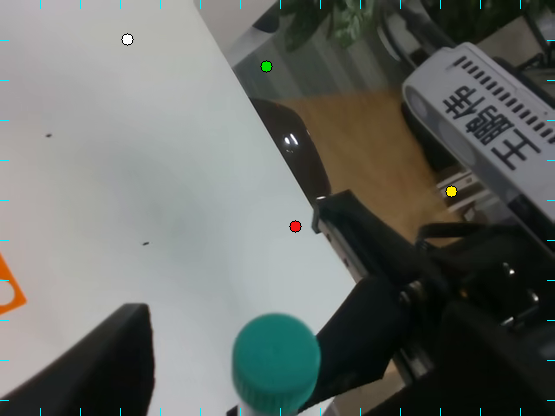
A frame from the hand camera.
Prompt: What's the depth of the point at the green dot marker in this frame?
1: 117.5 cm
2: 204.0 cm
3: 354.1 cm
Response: 2: 204.0 cm

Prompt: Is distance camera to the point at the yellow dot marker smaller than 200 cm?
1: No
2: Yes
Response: 1: No

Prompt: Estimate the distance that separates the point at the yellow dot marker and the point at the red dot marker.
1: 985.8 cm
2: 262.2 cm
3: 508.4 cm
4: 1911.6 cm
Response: 2: 262.2 cm

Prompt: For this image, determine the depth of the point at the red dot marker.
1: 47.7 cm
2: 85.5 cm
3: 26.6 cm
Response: 1: 47.7 cm

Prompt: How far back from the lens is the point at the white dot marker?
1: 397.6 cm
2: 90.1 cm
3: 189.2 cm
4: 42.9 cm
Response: 4: 42.9 cm

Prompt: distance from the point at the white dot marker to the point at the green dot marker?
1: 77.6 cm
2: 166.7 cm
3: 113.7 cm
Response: 2: 166.7 cm

